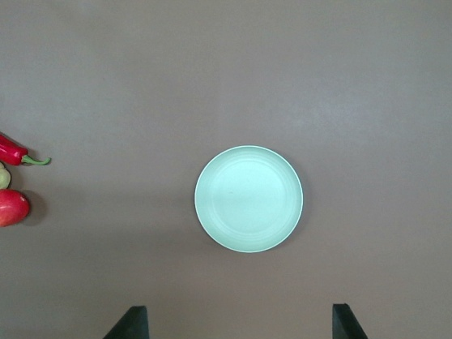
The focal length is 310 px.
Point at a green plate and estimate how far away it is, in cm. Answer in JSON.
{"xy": [249, 199], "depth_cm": 66.6}
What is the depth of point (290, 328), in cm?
72.0
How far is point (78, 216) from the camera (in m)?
0.699
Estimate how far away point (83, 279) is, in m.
0.724
